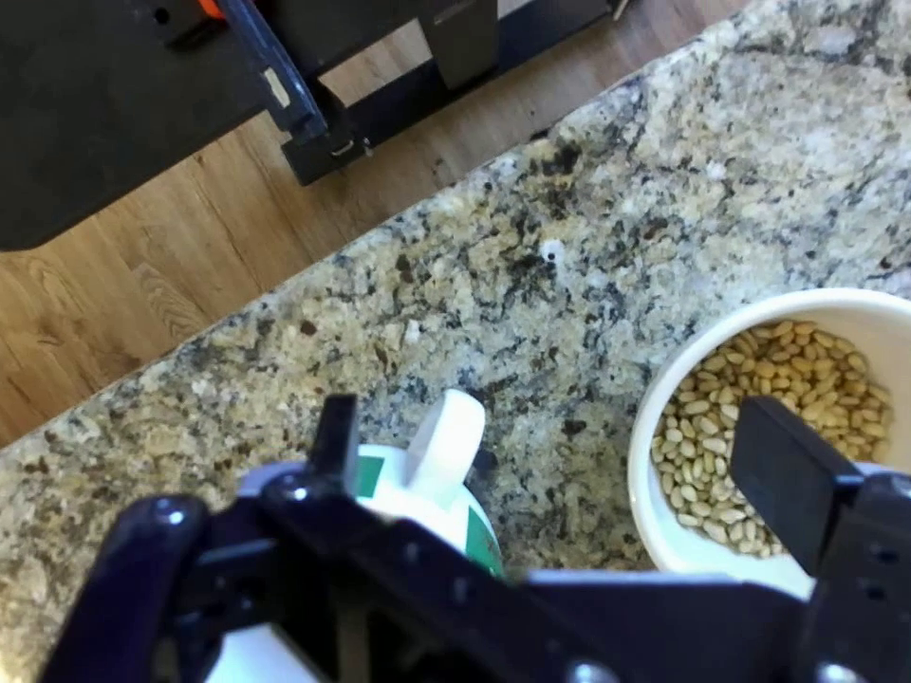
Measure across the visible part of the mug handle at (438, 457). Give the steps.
Real size ≈ 4.1 cm
Edge pixels: (420, 495), (469, 396)
Apparent size = √((469 − 420)² + (495 − 396)²) = 110 px
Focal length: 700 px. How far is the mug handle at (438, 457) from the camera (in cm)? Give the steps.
Distance from the camera = focal length × real size / apparent size = 700 × 4.1 / 110 = 26.1 cm
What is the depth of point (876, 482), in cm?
11.7
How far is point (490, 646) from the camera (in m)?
0.073
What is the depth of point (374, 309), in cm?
31.9
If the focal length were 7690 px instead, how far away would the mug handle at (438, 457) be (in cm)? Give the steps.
Distance from the camera = focal length × real size / apparent size = 7690 × 4.1 / 110 = 286.6 cm
